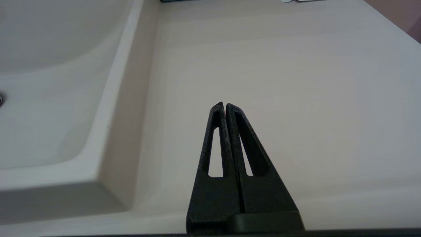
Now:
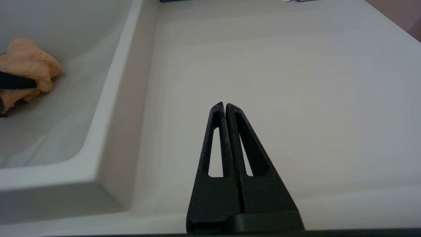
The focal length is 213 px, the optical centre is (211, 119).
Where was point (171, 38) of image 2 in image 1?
[172, 39]
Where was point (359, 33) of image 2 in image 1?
[359, 34]
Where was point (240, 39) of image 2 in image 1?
[240, 40]
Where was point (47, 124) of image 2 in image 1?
[48, 124]
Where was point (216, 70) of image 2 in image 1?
[216, 70]
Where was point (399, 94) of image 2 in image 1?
[398, 95]
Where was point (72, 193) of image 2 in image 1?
[74, 192]
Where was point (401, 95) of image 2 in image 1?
[400, 96]
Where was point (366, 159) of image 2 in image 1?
[365, 160]
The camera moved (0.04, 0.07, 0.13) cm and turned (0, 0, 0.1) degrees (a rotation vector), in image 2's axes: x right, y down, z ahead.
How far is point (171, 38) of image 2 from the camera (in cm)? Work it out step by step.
Match in image 1: (172, 39)
Lens distortion: small
Corrected for the turn = (172, 39) rotated by (0, 0, -0.1) degrees = (172, 39)
Parallax in x = 172 − 171 = 1 px, too small to triangulate
Estimated depth ≈ 34.2 cm
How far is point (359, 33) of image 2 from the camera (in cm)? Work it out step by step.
Match in image 1: (359, 34)
Lens distortion: small
Corrected for the turn = (359, 34) rotated by (0, 0, -0.1) degrees = (359, 34)
Parallax in y = 34 − 33 = 1 px, too small to triangulate
Estimated depth ≈ 31.4 cm
